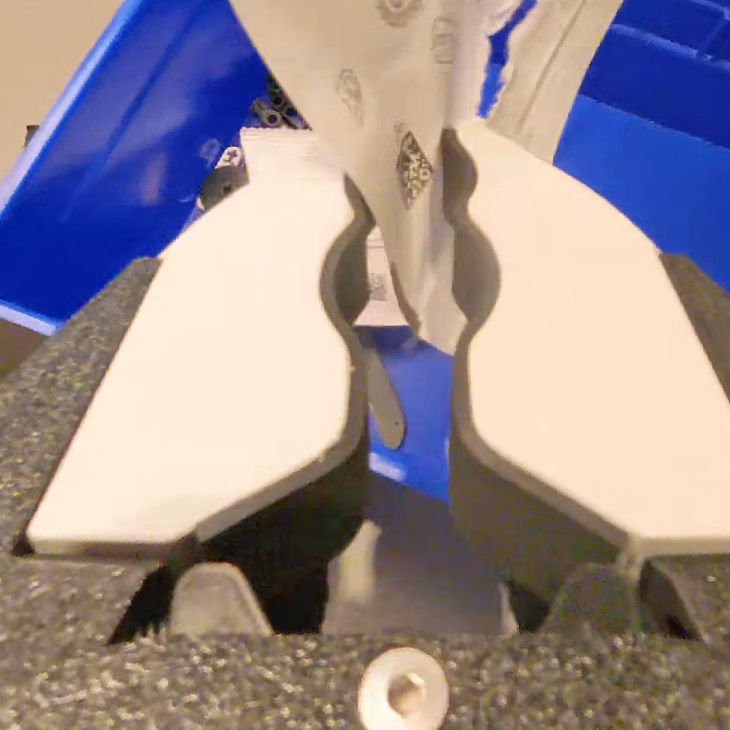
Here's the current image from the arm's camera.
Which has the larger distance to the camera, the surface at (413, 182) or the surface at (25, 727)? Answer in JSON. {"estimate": "surface at (413, 182)"}
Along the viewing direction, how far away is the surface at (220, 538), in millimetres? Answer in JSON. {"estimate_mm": 71}
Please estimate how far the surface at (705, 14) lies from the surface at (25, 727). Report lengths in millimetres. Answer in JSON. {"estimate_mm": 295}
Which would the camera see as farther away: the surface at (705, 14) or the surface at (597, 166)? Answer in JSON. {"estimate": "surface at (597, 166)"}
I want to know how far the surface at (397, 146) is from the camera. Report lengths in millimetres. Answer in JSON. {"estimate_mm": 117}
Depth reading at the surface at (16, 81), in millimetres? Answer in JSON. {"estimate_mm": 326}
